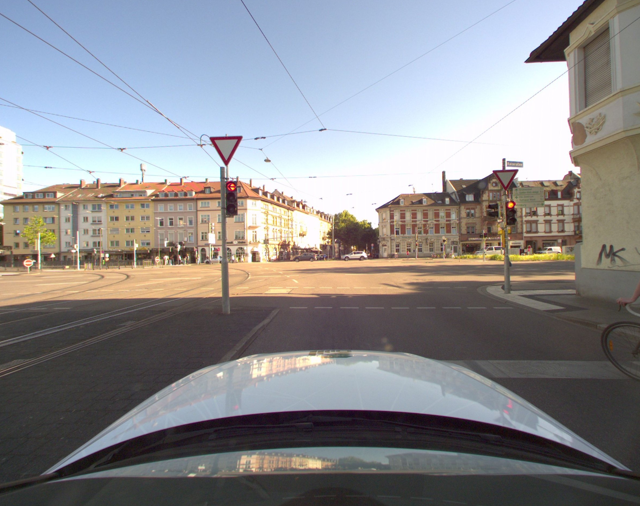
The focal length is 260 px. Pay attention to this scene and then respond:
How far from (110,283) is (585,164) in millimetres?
20997

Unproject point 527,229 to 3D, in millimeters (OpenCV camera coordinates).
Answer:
(45249, -5012, 55673)

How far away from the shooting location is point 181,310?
6.89 m

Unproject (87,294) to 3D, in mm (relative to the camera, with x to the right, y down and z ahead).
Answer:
(-8888, 1560, 10277)

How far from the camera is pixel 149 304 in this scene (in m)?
7.86

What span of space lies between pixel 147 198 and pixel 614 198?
2781 inches

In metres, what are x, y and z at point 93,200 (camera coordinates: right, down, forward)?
(-49.99, -11.51, 59.02)

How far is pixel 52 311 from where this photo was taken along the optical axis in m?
7.17

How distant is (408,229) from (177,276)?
169ft

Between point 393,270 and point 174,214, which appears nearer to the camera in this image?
point 393,270

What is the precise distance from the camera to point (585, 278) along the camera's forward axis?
720cm

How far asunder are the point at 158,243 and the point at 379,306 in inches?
2533

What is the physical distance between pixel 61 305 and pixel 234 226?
171ft

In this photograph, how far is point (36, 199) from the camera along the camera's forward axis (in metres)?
61.3

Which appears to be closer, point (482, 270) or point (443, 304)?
point (443, 304)

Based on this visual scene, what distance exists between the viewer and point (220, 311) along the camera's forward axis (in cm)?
657

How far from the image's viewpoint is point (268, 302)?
773 centimetres

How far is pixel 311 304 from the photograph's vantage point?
7308 millimetres

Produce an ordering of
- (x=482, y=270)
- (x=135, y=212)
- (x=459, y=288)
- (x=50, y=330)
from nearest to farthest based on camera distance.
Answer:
(x=50, y=330) → (x=459, y=288) → (x=482, y=270) → (x=135, y=212)

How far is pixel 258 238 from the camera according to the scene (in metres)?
59.5

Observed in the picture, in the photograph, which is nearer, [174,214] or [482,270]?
[482,270]

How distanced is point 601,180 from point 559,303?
11.2 feet

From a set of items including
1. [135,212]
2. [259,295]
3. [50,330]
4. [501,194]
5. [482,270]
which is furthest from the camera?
[135,212]
